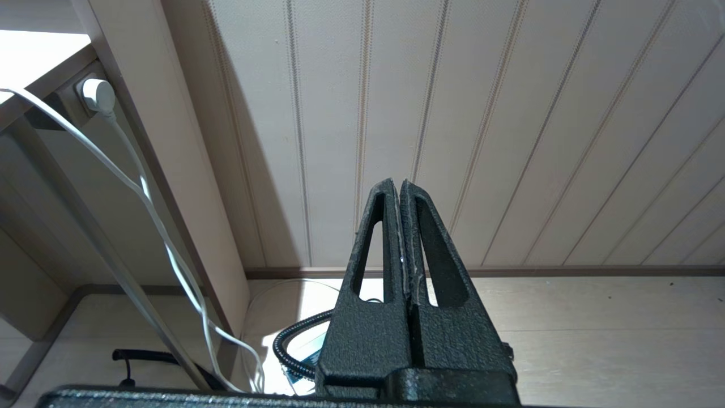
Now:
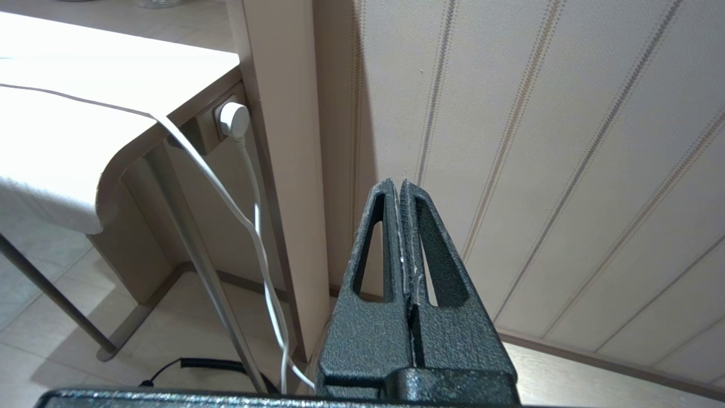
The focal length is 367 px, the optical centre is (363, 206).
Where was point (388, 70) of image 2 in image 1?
[246, 43]
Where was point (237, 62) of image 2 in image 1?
[88, 41]
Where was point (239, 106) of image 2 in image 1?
[100, 81]
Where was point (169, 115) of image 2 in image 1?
[27, 88]
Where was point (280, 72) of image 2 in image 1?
[137, 50]
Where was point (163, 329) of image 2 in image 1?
[73, 358]
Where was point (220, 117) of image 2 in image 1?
[82, 92]
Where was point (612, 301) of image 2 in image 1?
[480, 216]
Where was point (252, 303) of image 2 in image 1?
[169, 307]
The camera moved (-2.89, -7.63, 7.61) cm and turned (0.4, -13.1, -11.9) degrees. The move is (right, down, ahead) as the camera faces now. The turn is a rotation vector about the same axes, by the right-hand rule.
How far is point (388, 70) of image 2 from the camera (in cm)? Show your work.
Match in image 1: (246, 43)
Lens distortion: small
Without the rotation = (246, 43) rotated by (-0.4, 13.1, 11.9) degrees = (367, 40)
Disparity in y = 40 − 70 = -30 px
Pixels from centre = 40 − 206 = -166 px
Depth = (focal length × move down − pixels from centre × move ahead) ÷ disparity = (367 × (-7.63) − (-166) × 7.61) ÷ (-30) = (-2800.21 − (-1263.26)) ÷ (-30) = -1536.95 ÷ (-30) = 51.2 cm
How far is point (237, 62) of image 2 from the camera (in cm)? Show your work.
Match in image 1: (88, 41)
Lens distortion: small
Without the rotation = (88, 41) rotated by (-0.4, 13.1, 11.9) degrees = (235, 24)
Disparity in y = 24 − 62 = -38 px
Pixels from centre = 24 − 206 = -182 px
Depth = (focal length × move down − pixels from centre × move ahead) ÷ disparity = (367 × (-7.63) − (-182) × 7.61) ÷ (-38) = (-2800.21 − (-1385.02)) ÷ (-38) = -1415.19 ÷ (-38) = 37.2 cm
